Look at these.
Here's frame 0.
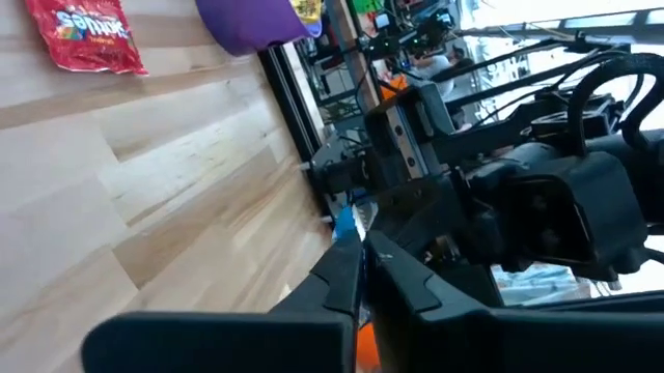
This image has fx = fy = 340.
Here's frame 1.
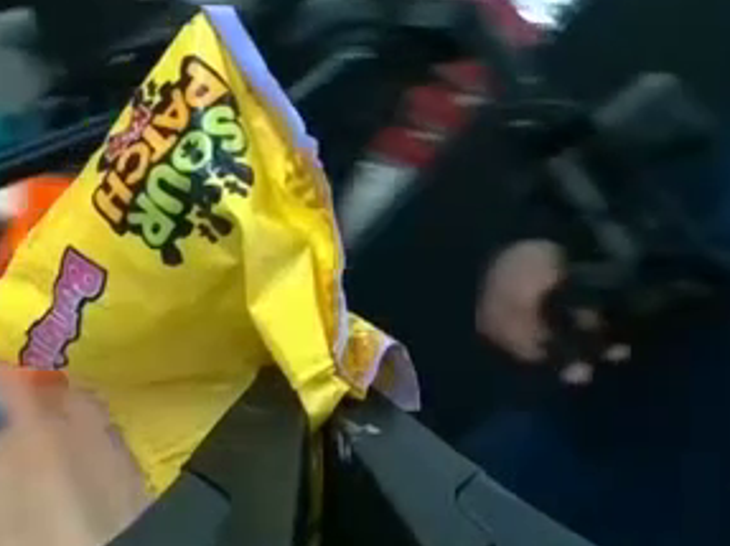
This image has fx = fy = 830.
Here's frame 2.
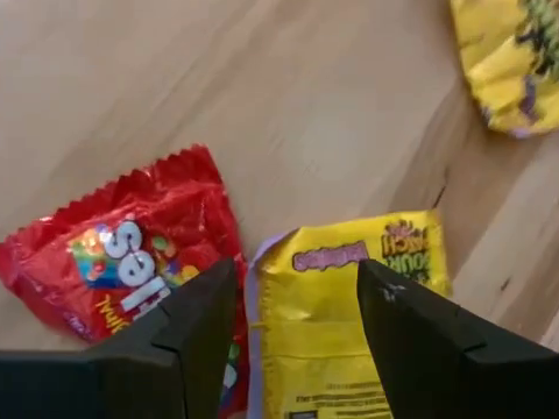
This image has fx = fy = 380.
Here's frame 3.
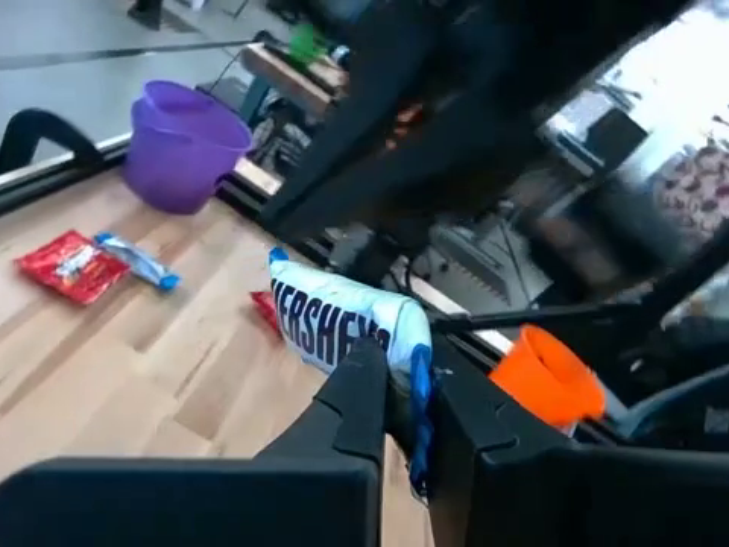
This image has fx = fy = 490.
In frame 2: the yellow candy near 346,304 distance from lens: 112 mm.
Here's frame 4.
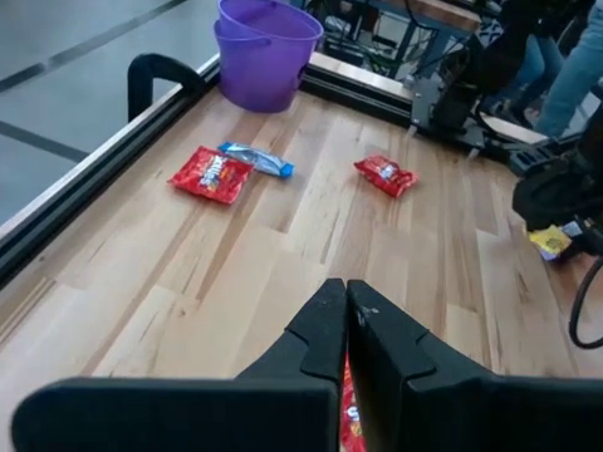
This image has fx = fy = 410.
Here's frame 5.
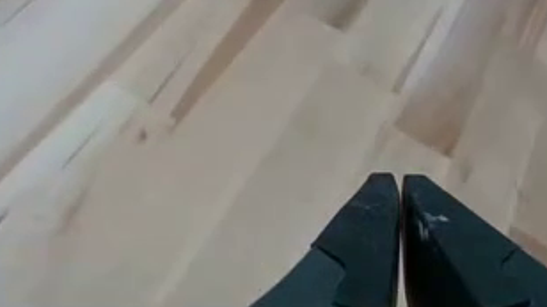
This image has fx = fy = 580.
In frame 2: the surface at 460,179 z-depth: 143 mm.
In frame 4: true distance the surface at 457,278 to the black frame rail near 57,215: 400 mm.
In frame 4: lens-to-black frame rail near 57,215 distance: 356 mm.
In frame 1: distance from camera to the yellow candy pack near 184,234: 102 mm.
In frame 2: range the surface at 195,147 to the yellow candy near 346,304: 66 mm.
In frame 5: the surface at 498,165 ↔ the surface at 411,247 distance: 262 mm.
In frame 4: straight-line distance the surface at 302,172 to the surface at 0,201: 1392 mm.
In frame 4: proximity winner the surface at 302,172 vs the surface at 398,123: The surface at 302,172.
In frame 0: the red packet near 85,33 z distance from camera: 251 mm.
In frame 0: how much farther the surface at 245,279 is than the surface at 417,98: 166 mm.
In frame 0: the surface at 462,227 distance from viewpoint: 183 mm.
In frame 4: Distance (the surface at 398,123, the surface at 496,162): 176 mm.
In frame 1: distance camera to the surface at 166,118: 103 mm.
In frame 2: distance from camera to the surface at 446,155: 143 mm.
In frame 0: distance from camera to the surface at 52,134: 222 mm.
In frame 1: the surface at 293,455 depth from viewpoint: 77 mm.
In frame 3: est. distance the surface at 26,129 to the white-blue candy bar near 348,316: 585 mm.
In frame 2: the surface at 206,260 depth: 110 mm.
